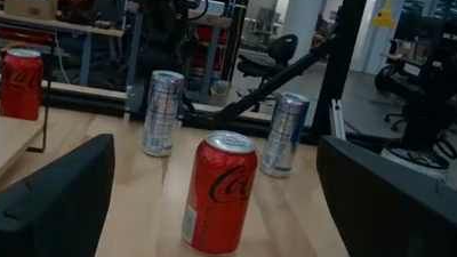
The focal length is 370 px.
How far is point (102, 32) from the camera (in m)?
2.86
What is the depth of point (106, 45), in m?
3.40
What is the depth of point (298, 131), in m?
0.60
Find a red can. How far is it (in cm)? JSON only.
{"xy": [226, 160], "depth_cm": 36.2}
